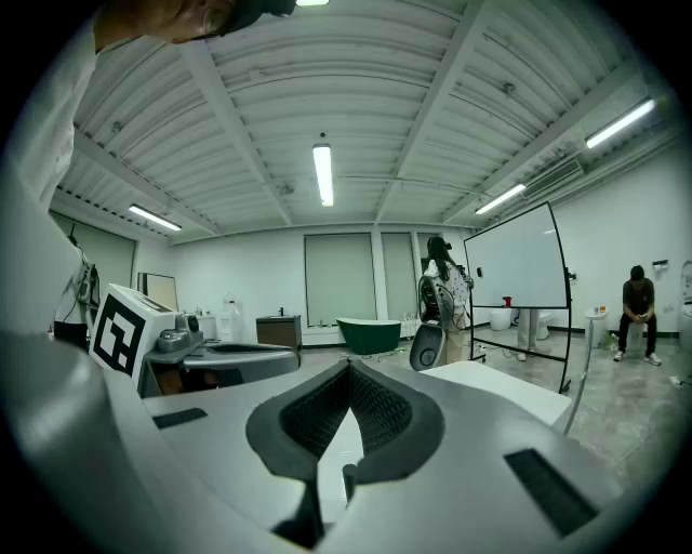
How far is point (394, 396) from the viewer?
0.07m

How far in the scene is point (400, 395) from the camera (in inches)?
2.54

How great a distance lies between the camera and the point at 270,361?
0.430 feet

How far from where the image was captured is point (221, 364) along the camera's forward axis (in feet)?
0.36

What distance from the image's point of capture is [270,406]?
0.188ft

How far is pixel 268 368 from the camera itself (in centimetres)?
12.9
